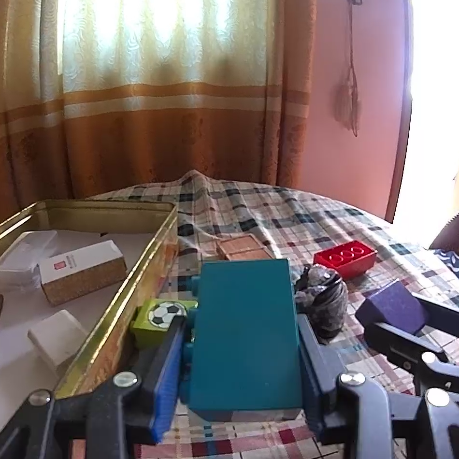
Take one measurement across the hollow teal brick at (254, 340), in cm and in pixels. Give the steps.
Actual size: about 4.2 cm
Edges: (185, 342), (299, 339)
Apparent size = sqrt((299 - 185)^2 + (342 - 339)^2) = 114 px
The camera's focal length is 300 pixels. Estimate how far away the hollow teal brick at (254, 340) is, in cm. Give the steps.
Distance = focal length * actual size / apparent size = 300 * 4.2 / 114 = 11.1 cm
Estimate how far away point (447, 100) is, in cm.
105.7
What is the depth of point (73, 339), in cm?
15.6
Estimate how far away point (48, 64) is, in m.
0.491
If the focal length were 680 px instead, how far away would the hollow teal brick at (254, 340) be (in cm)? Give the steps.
Distance = focal length * actual size / apparent size = 680 * 4.2 / 114 = 25.1 cm
